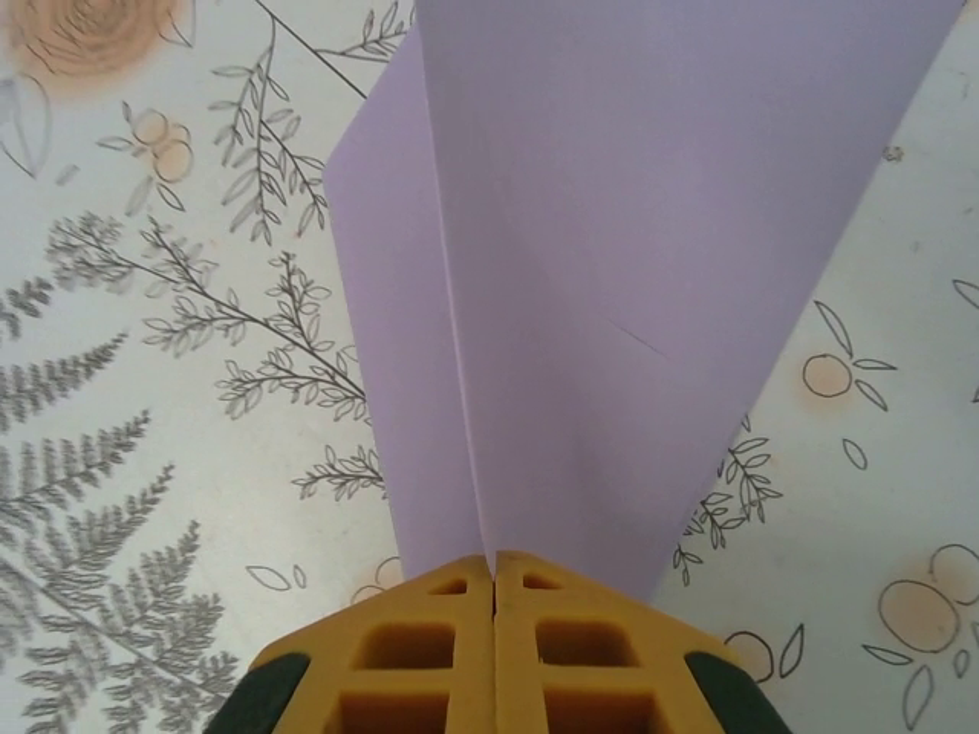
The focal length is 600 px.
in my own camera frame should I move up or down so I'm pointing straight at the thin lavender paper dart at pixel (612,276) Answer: up
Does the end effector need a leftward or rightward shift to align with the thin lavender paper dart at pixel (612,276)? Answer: right
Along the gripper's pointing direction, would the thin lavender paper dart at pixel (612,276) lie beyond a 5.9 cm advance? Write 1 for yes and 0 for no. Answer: 0
